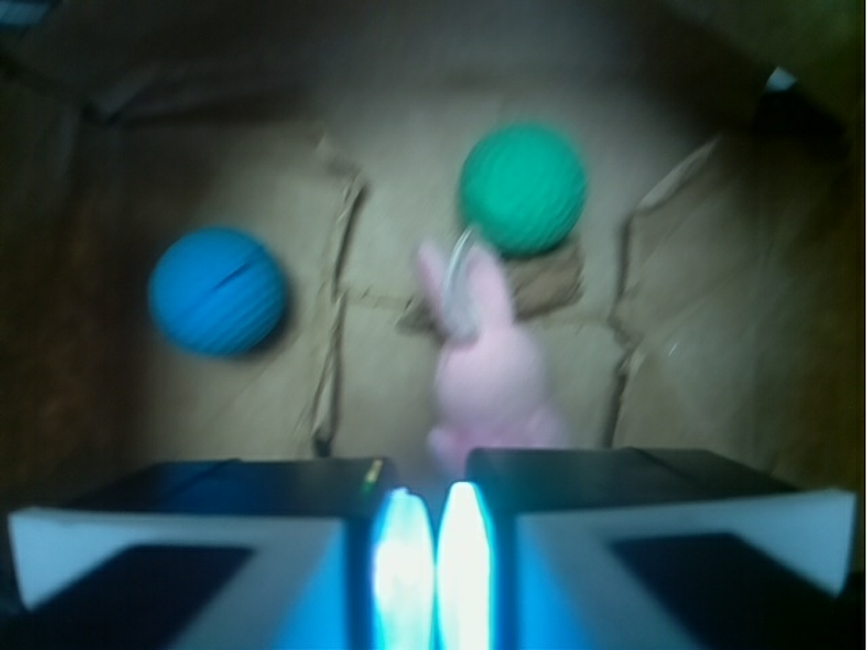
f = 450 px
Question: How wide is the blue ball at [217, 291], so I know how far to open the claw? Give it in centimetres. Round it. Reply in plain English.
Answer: Close to 4 cm.

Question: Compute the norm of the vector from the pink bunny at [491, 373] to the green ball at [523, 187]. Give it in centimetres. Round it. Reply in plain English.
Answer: Roughly 5 cm.

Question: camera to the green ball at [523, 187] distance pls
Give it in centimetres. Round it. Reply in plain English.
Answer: 13 cm from the camera.

